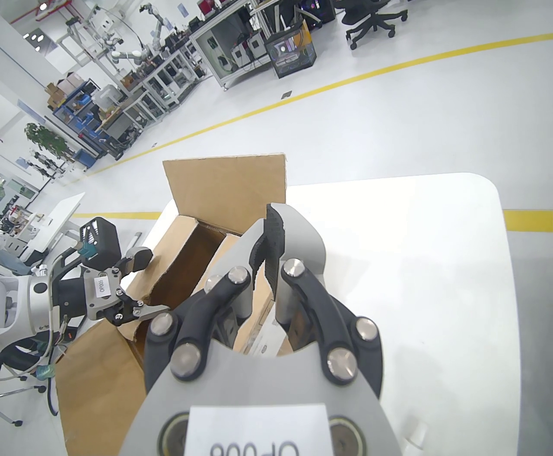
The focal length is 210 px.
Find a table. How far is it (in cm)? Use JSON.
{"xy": [411, 259], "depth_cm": 33.0}
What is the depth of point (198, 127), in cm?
299.3
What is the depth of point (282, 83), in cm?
251.7
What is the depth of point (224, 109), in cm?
293.1
